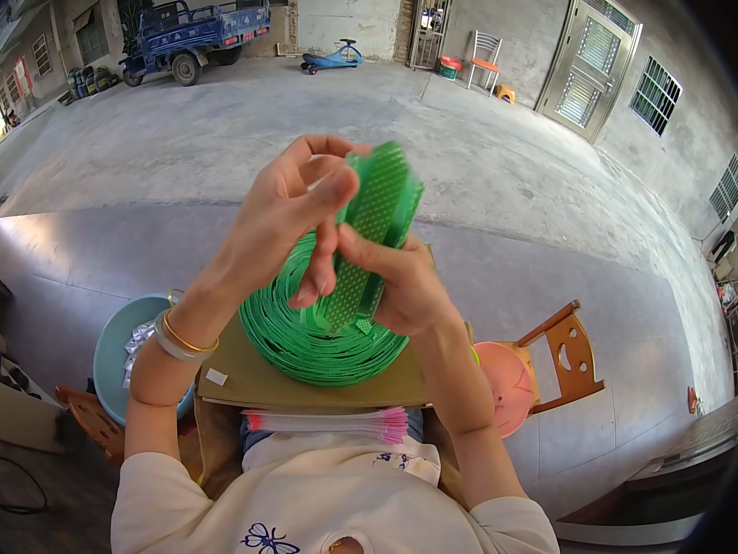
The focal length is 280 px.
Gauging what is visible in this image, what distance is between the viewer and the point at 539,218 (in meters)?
1.589

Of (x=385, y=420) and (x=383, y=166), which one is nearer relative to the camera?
(x=383, y=166)

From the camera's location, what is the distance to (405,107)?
221.8 cm

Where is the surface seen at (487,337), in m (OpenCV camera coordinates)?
(0.485, 0.242, 1.057)

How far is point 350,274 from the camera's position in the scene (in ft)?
0.656

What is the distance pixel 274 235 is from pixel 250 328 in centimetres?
31.1

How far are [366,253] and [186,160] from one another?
77.19 inches

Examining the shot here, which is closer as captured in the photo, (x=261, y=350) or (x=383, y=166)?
(x=383, y=166)

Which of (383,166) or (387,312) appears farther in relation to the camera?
(387,312)

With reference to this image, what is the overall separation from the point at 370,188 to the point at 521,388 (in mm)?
722

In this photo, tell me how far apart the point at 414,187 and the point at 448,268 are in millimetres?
1127

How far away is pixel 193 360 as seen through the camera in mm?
203

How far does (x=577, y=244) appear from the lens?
1.507m

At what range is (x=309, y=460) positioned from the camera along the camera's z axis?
29.1 centimetres

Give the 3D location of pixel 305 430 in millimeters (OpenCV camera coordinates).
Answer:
(-90, 232, 374)

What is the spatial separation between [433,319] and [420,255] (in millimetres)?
49

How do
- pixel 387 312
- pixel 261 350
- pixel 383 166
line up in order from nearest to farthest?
1. pixel 383 166
2. pixel 387 312
3. pixel 261 350

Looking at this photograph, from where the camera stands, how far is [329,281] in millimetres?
165

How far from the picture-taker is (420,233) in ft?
4.351

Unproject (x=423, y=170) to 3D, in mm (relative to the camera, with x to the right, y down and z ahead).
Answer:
(348, -655, 1653)

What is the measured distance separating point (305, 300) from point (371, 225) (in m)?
0.065

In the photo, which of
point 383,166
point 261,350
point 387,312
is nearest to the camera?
point 383,166

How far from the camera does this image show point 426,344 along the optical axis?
23.1 cm
